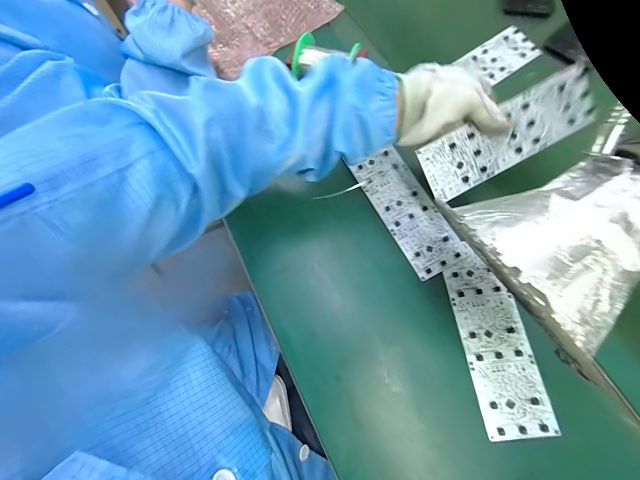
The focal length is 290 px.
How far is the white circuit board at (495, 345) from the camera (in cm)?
32.6
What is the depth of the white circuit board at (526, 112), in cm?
32.8
